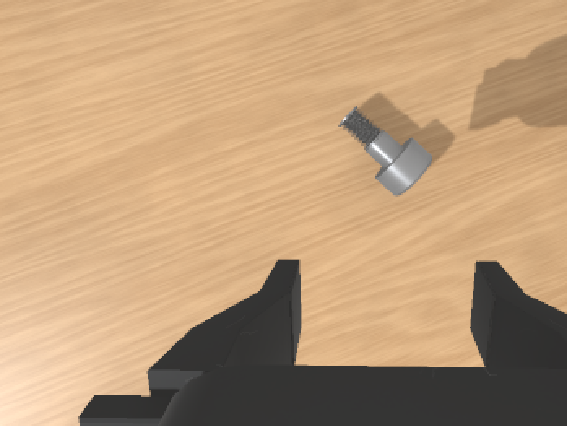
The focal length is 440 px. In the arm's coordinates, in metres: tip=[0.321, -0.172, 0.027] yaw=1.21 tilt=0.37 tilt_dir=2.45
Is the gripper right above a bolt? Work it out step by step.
Bolt: at (390, 153)
Spot straight below the gripper: (342, 241)
Error right in the picture ≈ 0.023 m
Error up in the picture ≈ 0.049 m
Picture right, in the arm's axes = (cos(yaw), sin(yaw)) = (cos(1.21), sin(1.21)) = (0.353, 0.936)
Picture up, in the arm's axes = (-sin(yaw), cos(yaw)) = (-0.936, 0.353)
Move = error right × picture right + error up × picture up = 0.023 × (0.353, 0.936) + 0.049 × (-0.936, 0.353) = (-0.038, 0.039) m
New position = tip + move = (0.321, -0.172) + (-0.038, 0.039) = (0.283, -0.133) m
Distance to move = √((-0.038)² + 0.039²) = 0.054 m
Lined up (within 0.02 m)? 0.054 ≥ 0.02, so no
